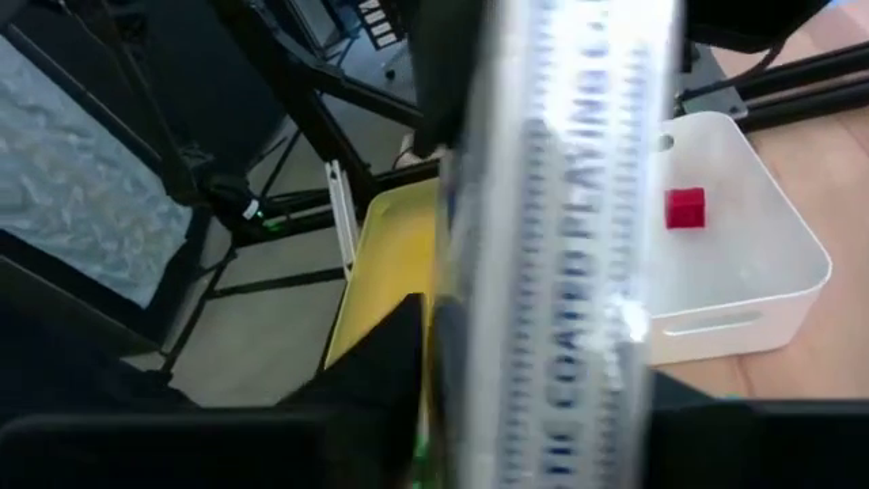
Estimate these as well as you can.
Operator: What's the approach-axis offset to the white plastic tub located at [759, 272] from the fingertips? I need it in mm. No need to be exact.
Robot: 225 mm
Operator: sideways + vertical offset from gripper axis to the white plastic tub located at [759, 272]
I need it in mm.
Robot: right by 252 mm and down by 90 mm
